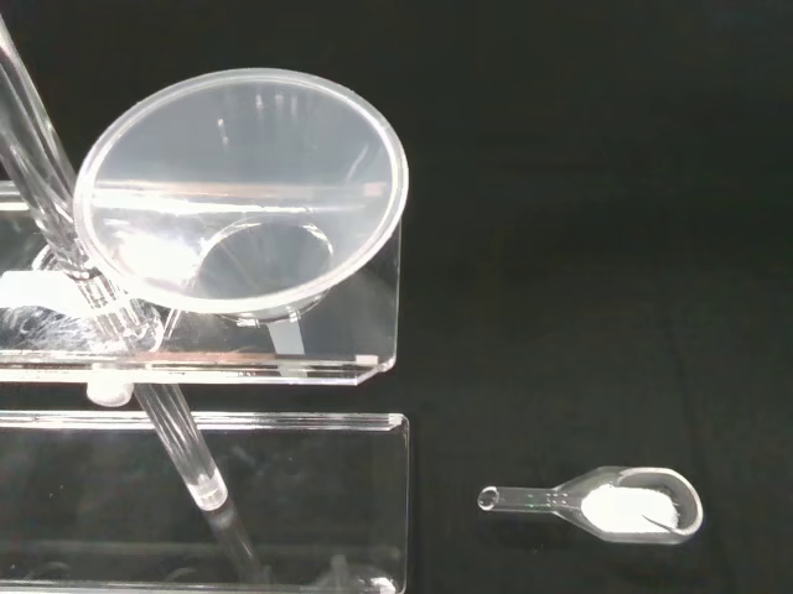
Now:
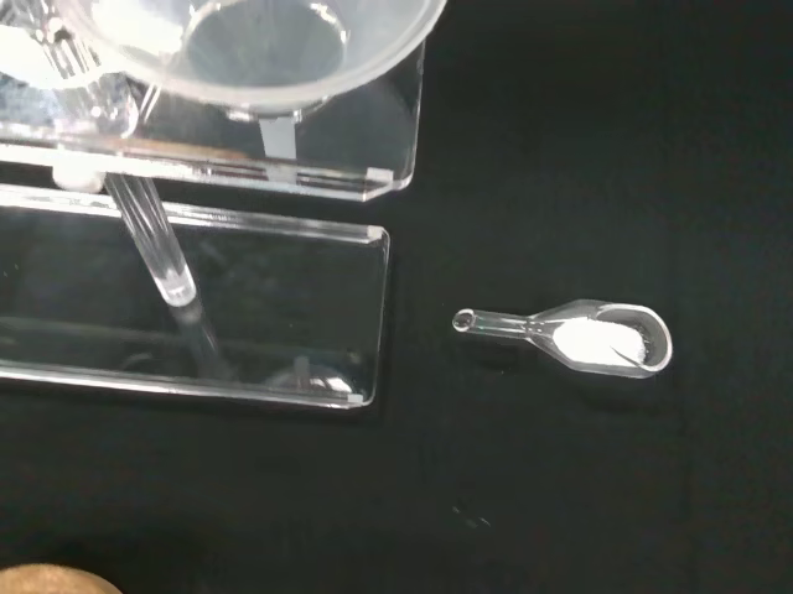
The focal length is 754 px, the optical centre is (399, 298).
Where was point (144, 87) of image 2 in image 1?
[162, 308]
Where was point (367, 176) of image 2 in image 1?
[356, 362]
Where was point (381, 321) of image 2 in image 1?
[407, 507]
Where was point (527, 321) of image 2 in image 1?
[551, 493]
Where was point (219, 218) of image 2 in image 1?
[248, 420]
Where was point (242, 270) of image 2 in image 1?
[271, 469]
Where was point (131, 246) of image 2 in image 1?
[166, 457]
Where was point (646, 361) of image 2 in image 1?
[679, 526]
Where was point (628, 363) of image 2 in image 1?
[661, 528]
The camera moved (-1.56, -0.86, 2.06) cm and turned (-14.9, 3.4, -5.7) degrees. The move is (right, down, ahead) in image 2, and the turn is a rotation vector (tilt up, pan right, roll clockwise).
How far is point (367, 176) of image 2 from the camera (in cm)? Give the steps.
Match in image 1: (356, 362)
Lens distortion: small
Without the rotation = (356, 362) rotated by (14.9, -3.4, 5.7) degrees = (314, 157)
Parallax in x = 314 - 367 = -53 px
Pixels from centre = 314 - 399 = -85 px
Depth = (focal length * move right - pixels from centre * move ahead) / parallax = (754 * (-1.56) - (-85) * 2.06) / (-53) = (-1176.24 - (-175.1)) / (-53) = -1001.14 / (-53) = 18.9 cm
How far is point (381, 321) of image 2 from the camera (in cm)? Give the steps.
Match in image 1: (407, 507)
Lens distortion: small
Without the rotation = (407, 507) rotated by (14.9, -3.4, 5.7) degrees = (352, 304)
Parallax in x = 352 - 381 = -29 px
Pixels from centre = 352 - 399 = -47 px
Depth = (focal length * move right - pixels from centre * move ahead) / parallax = (754 * (-1.56) - (-47) * 2.06) / (-29) = (-1176.24 - (-96.82)) / (-29) = -1079.42 / (-29) = 37.2 cm
